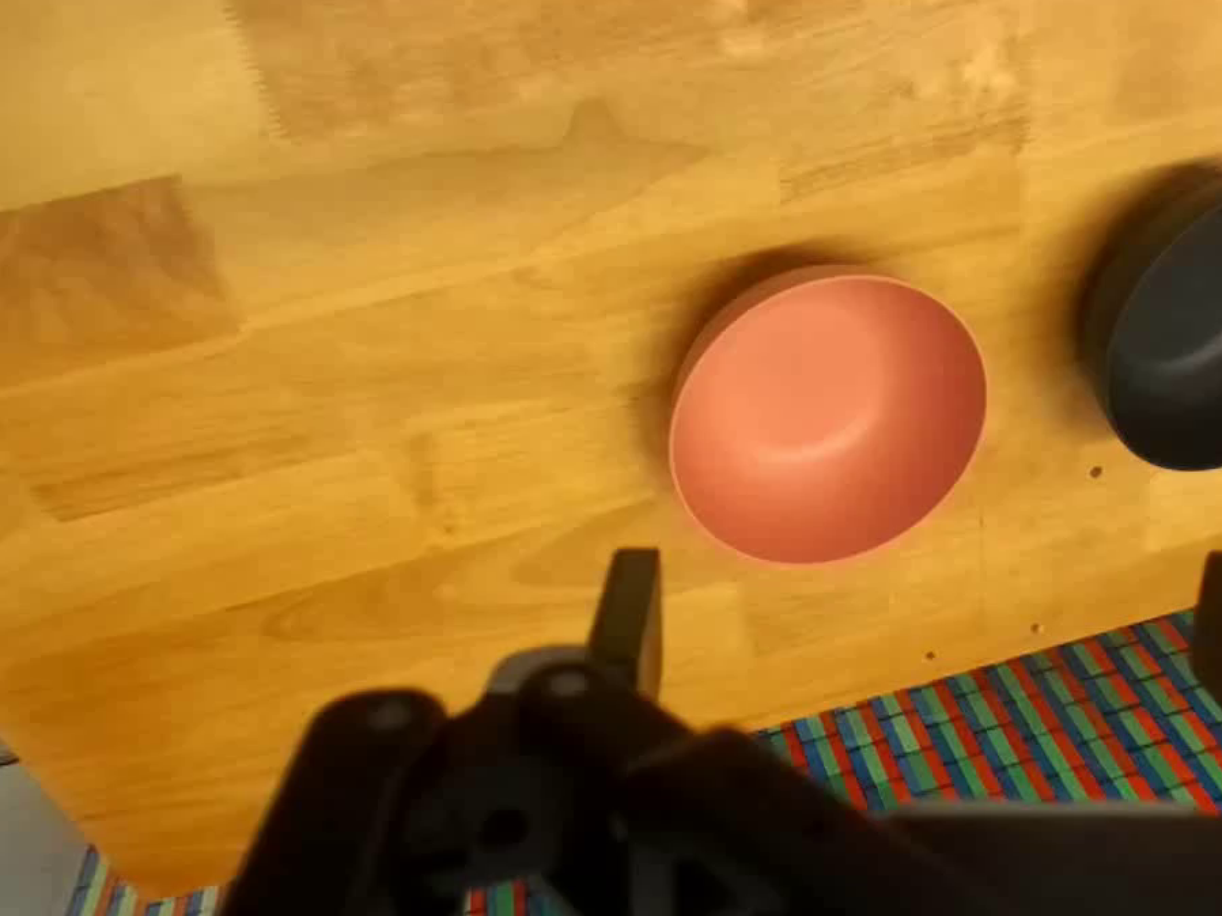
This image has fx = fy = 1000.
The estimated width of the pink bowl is 0.166 metres.
